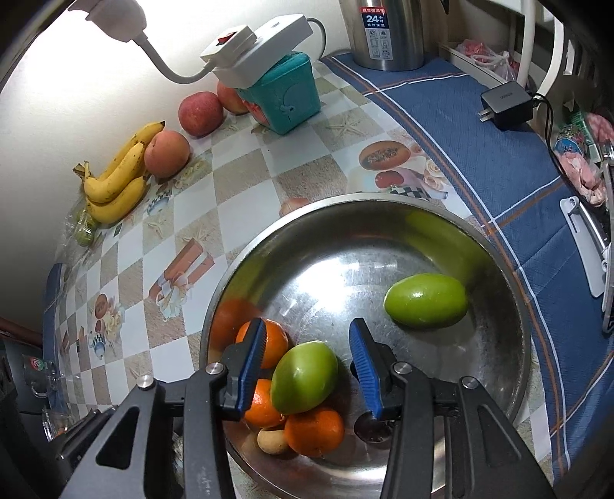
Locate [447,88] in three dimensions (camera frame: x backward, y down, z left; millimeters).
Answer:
(-220, -250, -202)

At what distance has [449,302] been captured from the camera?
0.12 metres

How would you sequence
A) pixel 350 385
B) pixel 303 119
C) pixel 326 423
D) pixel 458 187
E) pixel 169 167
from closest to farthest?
pixel 326 423
pixel 350 385
pixel 458 187
pixel 303 119
pixel 169 167

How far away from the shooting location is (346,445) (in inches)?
5.38

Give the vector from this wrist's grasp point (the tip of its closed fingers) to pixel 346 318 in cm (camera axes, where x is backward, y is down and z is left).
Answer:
(-4.1, 0.4, -2.9)

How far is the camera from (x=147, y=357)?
0.21 meters

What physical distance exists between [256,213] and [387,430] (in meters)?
0.21

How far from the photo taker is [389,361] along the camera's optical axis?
0.259 feet

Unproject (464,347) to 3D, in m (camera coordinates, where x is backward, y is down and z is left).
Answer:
(-0.136, 0.061, -0.116)

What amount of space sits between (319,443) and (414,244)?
6.05 inches

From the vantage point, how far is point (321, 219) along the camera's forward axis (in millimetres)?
173

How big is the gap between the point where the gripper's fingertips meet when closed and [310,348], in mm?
19

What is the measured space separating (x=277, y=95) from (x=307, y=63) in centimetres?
5.2

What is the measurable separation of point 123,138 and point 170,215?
0.26m

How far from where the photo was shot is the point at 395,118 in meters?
0.22

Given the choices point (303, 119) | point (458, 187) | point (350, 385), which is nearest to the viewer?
point (350, 385)

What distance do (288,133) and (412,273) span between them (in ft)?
0.70

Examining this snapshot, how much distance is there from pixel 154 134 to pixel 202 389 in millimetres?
391

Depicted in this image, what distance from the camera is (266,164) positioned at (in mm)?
243

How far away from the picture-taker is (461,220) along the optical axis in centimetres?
13.5

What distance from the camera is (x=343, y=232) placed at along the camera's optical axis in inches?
7.04

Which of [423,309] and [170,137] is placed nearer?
[423,309]

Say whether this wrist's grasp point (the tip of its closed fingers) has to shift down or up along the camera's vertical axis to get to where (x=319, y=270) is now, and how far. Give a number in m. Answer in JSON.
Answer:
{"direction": "up", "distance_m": 0.031}

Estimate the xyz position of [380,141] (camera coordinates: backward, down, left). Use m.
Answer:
(-0.213, -0.128, -0.078)

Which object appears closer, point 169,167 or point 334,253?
point 334,253

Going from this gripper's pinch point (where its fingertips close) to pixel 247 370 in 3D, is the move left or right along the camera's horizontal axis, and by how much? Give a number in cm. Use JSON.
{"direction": "left", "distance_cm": 2.4}

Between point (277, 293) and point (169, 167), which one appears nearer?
point (277, 293)
